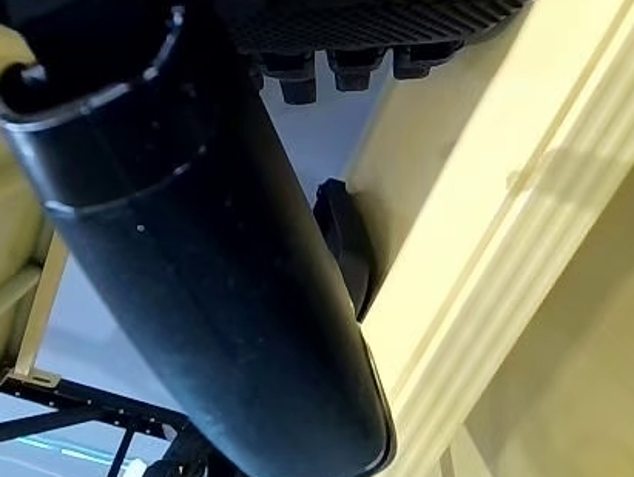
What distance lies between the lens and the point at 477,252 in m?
0.249

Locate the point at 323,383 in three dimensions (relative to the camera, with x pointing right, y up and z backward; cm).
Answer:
(0.1, -2.3, -7.5)

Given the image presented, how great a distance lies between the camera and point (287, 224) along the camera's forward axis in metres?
0.063

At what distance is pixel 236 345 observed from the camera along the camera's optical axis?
6.6 centimetres

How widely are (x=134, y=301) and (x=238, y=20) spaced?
0.131 feet

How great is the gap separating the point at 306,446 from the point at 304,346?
0.022 m

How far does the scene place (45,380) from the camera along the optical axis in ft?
2.322

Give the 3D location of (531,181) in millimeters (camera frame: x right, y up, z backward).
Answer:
(106, 29, -230)

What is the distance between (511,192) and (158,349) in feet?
0.708

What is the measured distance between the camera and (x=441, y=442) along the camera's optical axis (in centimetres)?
27.0

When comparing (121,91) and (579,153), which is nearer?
(121,91)

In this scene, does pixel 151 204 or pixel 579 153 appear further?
pixel 579 153

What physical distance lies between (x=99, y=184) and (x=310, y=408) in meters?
0.048

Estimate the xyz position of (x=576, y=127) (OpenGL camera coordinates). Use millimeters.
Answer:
(123, 53, -220)

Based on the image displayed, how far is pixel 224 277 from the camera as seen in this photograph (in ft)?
0.196

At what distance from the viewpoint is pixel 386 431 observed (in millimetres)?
92

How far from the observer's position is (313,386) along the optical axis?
0.075 metres

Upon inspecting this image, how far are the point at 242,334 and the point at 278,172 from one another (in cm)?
2.3

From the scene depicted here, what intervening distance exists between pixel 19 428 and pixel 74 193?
2.675 feet

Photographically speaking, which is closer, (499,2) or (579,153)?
(499,2)

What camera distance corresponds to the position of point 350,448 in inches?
3.35
